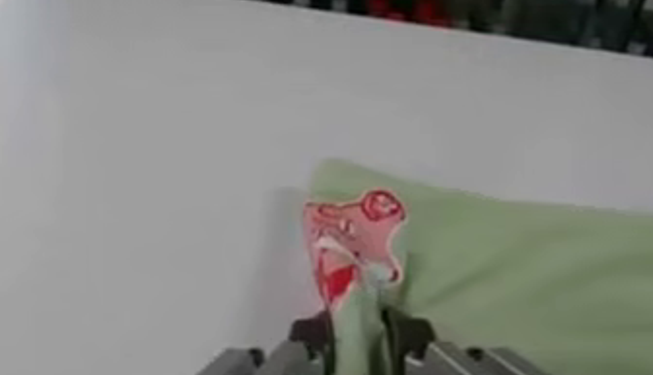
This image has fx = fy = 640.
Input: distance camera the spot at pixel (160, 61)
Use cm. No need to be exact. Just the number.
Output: 39
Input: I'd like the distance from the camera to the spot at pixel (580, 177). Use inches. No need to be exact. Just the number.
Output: 14
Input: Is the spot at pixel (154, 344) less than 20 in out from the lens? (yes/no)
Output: yes
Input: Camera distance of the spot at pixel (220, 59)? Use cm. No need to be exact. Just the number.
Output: 40
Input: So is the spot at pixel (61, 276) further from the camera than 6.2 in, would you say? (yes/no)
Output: yes
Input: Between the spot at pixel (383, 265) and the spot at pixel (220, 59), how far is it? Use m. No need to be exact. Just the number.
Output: 0.20
